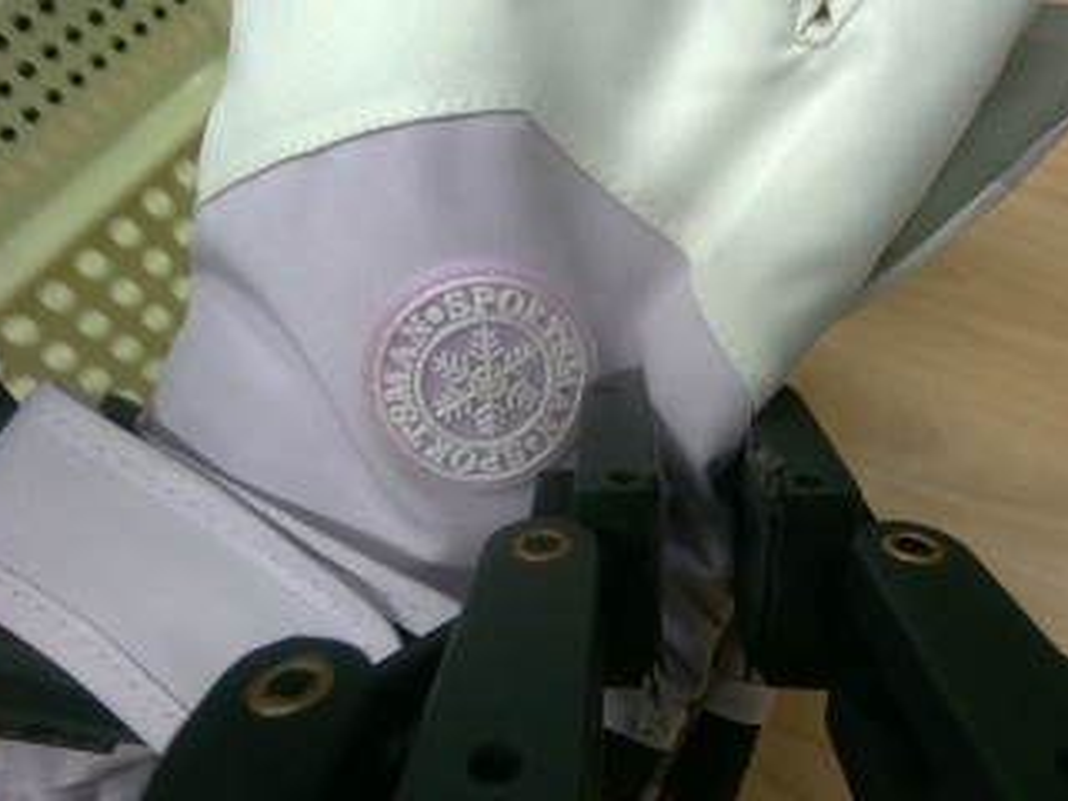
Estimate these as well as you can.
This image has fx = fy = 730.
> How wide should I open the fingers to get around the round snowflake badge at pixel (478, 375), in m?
0.026m
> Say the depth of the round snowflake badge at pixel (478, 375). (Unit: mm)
90mm
